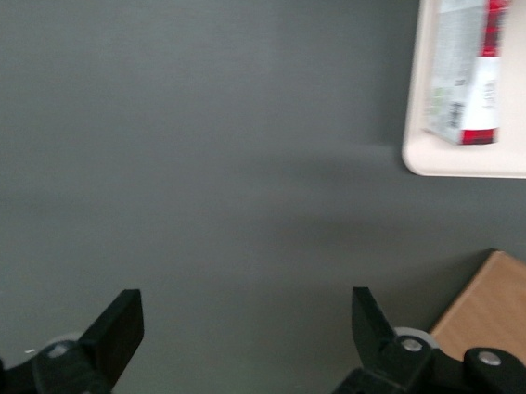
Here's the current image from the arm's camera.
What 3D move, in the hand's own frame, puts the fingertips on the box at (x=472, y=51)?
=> Right: 222 mm, up: 145 mm, forward: 232 mm.
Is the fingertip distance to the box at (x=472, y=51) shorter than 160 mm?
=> No.
